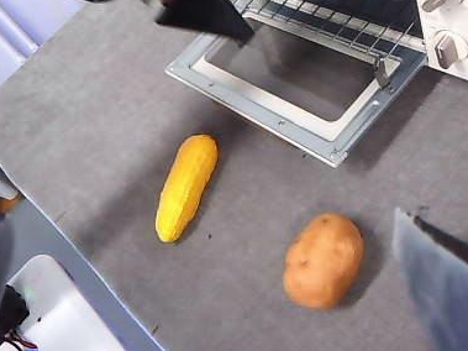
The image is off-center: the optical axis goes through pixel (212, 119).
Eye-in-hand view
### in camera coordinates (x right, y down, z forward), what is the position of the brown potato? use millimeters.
(100, 123, 501)

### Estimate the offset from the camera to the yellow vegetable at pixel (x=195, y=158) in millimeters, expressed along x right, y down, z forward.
(-19, 46, 646)

